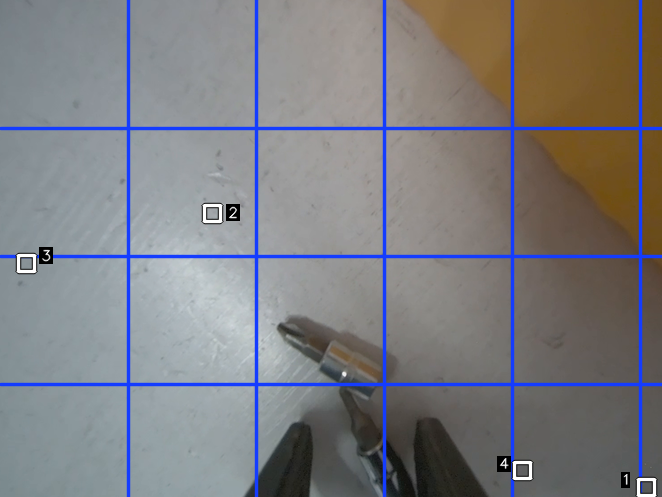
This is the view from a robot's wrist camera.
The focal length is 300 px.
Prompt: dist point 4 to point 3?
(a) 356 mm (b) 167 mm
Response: (b) 167 mm

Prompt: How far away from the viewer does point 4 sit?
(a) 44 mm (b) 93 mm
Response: (b) 93 mm

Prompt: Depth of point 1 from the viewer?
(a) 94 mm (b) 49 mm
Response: (a) 94 mm

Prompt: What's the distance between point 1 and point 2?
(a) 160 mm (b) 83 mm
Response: (a) 160 mm

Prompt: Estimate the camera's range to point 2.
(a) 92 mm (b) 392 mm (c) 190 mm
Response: (a) 92 mm

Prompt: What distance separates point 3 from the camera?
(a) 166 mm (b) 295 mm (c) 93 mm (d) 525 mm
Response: (c) 93 mm

